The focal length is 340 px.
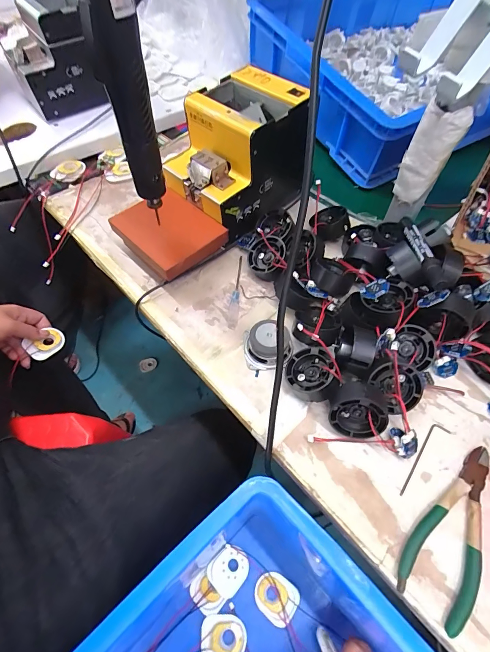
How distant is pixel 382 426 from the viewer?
31.8cm

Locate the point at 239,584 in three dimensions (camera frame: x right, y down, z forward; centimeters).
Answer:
(-0.7, 35.5, 46.7)

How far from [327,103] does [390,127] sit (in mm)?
142

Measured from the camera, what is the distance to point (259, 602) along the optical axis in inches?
18.11

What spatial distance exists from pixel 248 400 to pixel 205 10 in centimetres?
78.5

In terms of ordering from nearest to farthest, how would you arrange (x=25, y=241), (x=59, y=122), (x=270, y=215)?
(x=270, y=215)
(x=59, y=122)
(x=25, y=241)

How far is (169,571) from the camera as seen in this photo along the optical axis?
1.044 ft

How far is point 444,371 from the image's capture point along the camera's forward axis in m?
0.38

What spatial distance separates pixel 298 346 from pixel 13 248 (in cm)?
65.6

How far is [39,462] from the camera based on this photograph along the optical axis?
1.386 feet

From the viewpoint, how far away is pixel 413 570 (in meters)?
0.28

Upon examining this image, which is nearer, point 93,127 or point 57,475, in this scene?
point 57,475

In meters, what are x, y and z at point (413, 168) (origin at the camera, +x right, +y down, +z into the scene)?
(0.190, -0.178, 0.383)

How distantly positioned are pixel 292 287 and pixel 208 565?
40.0 cm

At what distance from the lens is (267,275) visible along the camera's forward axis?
44.9 cm

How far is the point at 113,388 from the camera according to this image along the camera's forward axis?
116.0 centimetres

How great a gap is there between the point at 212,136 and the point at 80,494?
46.7cm

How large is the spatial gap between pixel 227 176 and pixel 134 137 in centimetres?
14.4

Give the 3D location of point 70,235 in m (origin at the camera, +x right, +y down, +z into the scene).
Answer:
(-0.269, -0.140, 0.524)

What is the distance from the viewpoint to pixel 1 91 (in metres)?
0.67

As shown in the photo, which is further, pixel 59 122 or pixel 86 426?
pixel 59 122

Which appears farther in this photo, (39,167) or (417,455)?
(39,167)

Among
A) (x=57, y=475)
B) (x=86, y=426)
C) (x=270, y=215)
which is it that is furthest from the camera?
(x=86, y=426)
